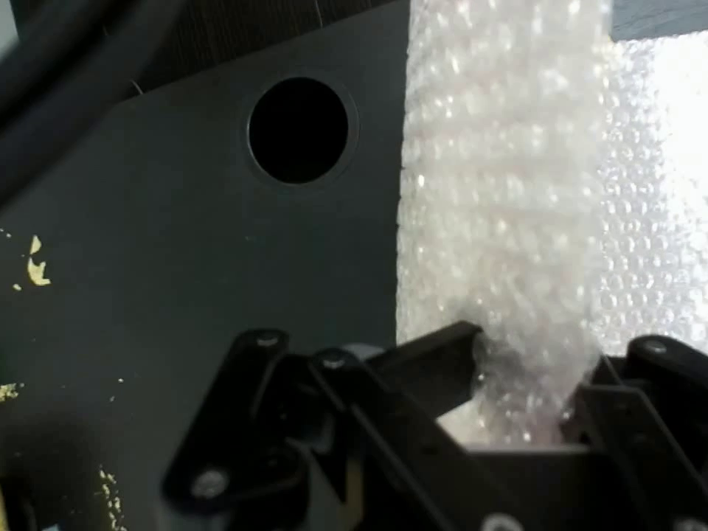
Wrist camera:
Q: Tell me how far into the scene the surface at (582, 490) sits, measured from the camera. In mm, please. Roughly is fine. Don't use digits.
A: Eighty-five millimetres
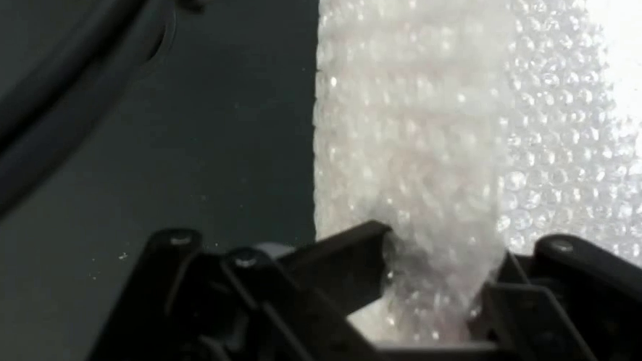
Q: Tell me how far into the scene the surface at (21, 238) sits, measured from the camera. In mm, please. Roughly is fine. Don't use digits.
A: Four hundred thirty-one millimetres
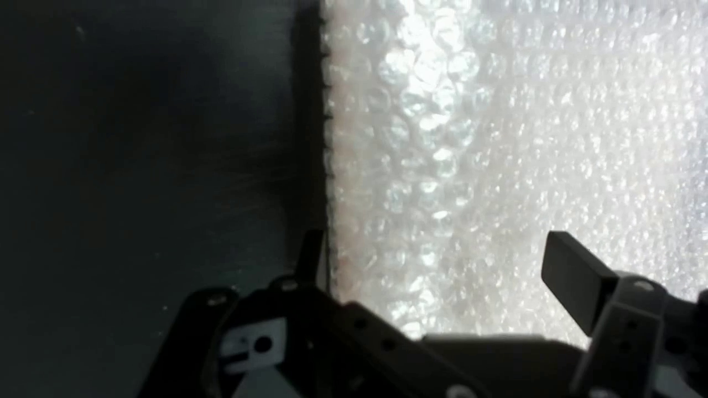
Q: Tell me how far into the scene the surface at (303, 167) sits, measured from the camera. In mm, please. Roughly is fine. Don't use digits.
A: One hundred eighty-five millimetres
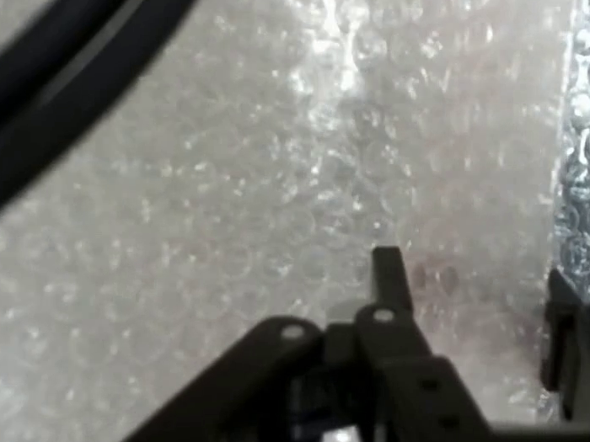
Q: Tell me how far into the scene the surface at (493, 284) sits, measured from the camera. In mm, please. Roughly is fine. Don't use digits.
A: One hundred fifty-seven millimetres
